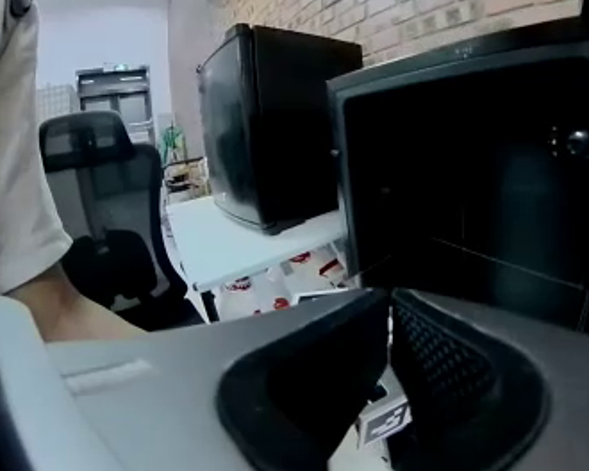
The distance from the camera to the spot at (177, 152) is 512 cm.
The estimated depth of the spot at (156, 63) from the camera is 503 cm.
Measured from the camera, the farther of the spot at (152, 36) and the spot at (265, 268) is the spot at (152, 36).
